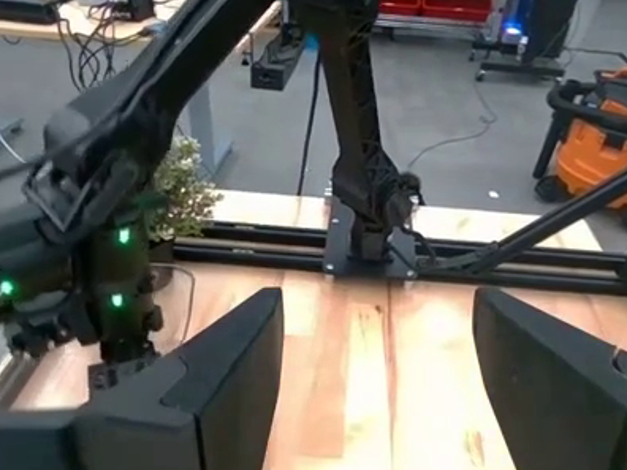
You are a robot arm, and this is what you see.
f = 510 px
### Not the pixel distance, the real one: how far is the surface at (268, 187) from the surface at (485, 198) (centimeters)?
106.2

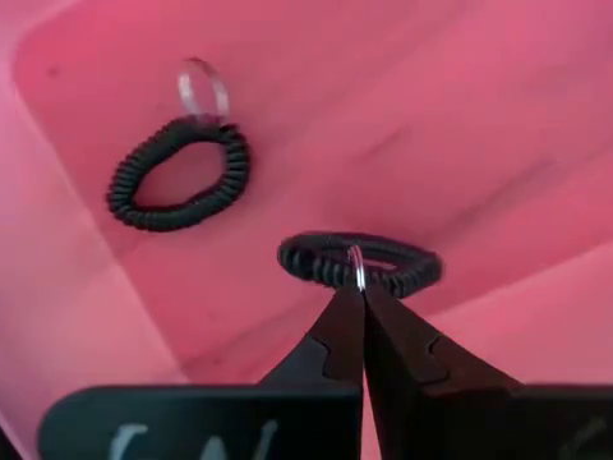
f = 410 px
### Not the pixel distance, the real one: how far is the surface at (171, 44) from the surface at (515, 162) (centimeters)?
13.2

